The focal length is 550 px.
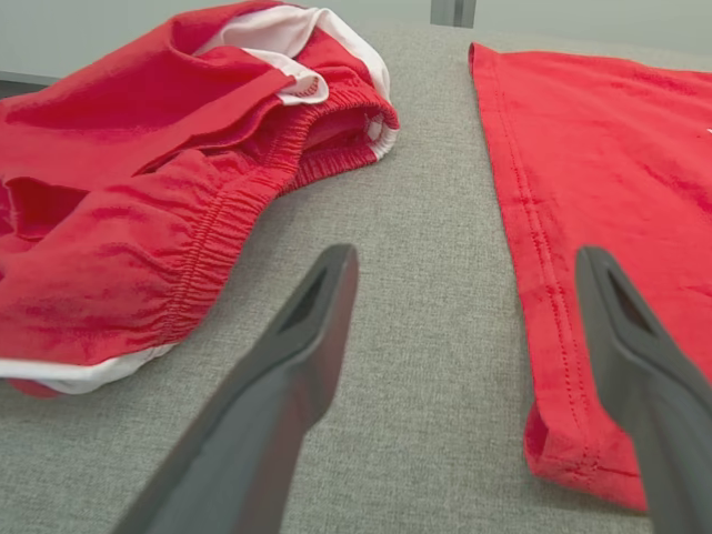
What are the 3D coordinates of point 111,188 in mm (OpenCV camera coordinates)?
(-88, -29, 212)

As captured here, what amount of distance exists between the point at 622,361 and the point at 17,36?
1.09 m

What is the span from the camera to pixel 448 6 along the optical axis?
71.2 centimetres

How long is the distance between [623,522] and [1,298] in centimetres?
21.1

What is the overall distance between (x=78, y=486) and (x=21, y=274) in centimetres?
7.5

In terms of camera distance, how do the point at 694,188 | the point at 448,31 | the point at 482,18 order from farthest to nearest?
the point at 482,18 → the point at 448,31 → the point at 694,188

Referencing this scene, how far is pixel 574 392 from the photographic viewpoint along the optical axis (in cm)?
17.8

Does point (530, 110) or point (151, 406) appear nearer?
point (151, 406)

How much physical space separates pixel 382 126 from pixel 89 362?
0.543ft

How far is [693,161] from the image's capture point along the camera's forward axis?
0.858 feet

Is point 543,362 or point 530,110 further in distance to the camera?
point 530,110

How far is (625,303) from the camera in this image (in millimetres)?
84

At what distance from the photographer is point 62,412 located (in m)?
0.22

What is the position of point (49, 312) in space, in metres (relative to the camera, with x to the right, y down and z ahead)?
(-0.095, 0.014, 0.186)

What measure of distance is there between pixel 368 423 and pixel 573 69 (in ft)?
0.91

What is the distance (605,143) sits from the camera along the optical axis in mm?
281

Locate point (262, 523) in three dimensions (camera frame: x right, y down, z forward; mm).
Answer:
(-12, 33, 75)

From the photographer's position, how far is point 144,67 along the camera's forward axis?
0.25 metres

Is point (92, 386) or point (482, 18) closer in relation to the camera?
point (92, 386)

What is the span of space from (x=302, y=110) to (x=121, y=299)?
10.7cm

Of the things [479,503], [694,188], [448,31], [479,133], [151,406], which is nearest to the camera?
[479,503]

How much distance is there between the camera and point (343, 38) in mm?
289

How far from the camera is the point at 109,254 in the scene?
19.1 cm
